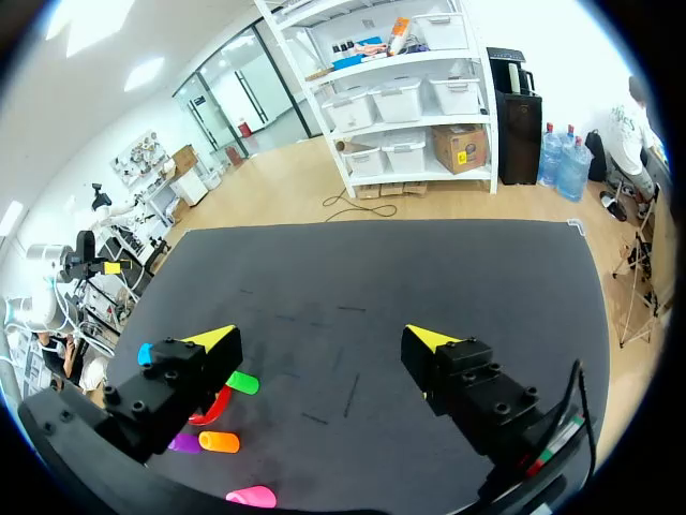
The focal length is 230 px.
depth of the point at (270, 149)
12.5 feet
Out of the point at (169, 240) and the green cylinder at pixel (243, 383), which one is the farther away?
the point at (169, 240)
Depth of the point at (218, 103) from the viewer?
11.0 feet
Need depth of the point at (493, 157) from the camera.
3.3 feet
How much distance separates the camera from the point at (150, 341)?
1.4 feet
